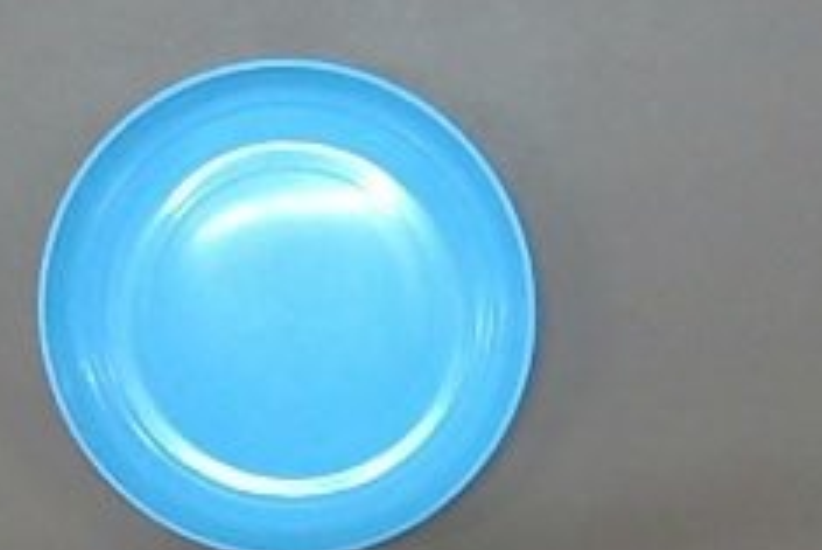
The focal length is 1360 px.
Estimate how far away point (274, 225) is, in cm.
55.0
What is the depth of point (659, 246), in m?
0.556
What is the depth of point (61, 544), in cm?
57.7
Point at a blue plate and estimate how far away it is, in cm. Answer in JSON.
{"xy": [285, 306], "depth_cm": 55.4}
